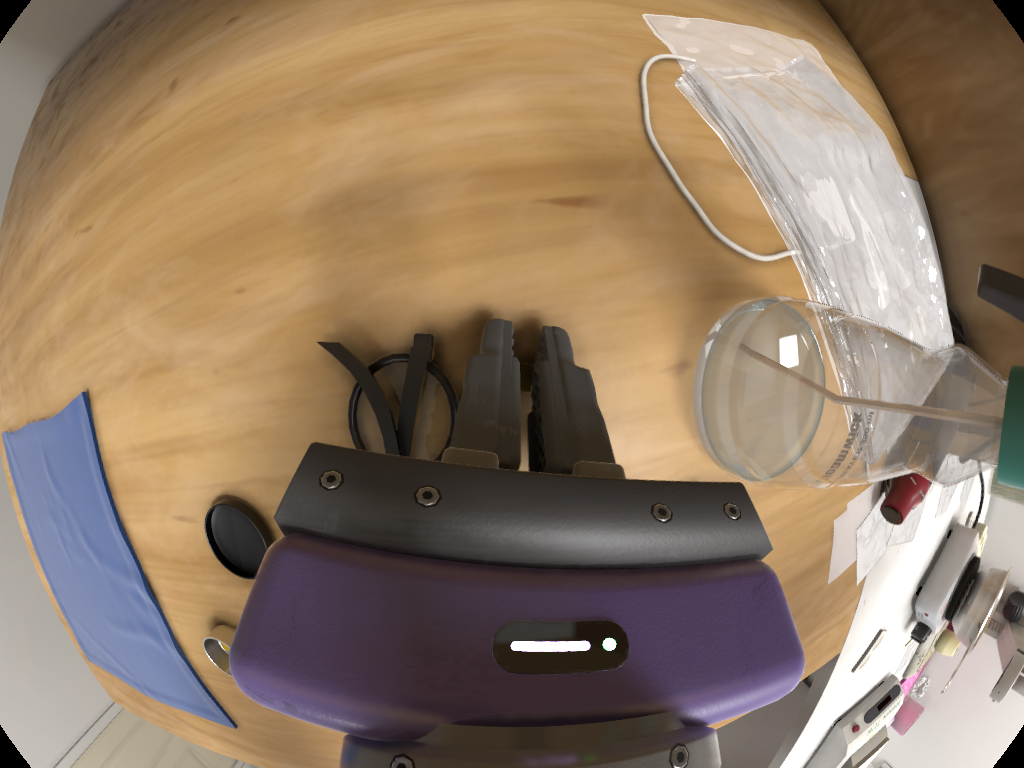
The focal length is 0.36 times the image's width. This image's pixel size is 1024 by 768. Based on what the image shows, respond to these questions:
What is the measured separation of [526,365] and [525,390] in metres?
0.011

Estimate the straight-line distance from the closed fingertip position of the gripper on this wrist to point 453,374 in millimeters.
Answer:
34

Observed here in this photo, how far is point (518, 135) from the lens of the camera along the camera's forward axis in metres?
0.160

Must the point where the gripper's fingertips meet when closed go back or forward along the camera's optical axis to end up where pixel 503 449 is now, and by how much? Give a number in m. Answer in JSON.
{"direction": "back", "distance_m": 0.066}

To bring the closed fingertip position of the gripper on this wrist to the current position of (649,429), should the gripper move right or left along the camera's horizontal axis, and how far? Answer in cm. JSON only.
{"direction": "right", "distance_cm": 6.3}

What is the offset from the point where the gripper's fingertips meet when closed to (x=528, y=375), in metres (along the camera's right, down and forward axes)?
(0.003, 0.010, 0.003)

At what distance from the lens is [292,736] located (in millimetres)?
173

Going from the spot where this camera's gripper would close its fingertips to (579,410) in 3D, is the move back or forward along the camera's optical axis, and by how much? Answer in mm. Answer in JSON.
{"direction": "back", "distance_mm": 51}

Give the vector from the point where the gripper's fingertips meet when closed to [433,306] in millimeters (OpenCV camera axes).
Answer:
(-40, -22, 10)

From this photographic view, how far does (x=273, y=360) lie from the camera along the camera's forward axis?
158 mm

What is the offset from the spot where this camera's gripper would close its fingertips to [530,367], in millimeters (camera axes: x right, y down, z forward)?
(3, 6, 2)

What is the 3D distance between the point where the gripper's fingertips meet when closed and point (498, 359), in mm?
37

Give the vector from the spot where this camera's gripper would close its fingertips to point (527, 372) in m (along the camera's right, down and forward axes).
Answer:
(0.002, 0.008, 0.002)

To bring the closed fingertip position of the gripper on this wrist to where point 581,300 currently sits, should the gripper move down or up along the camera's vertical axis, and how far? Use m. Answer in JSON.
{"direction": "up", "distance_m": 0.026}

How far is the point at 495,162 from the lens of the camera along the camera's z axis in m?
0.160

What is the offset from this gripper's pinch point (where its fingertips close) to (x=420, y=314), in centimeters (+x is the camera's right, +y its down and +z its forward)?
(-4.6, -1.8, 1.0)

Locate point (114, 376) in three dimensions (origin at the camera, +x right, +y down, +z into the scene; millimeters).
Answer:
(-272, -5, 148)

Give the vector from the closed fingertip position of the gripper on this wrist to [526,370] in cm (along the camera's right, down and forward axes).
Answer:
(0.2, 0.7, 0.2)
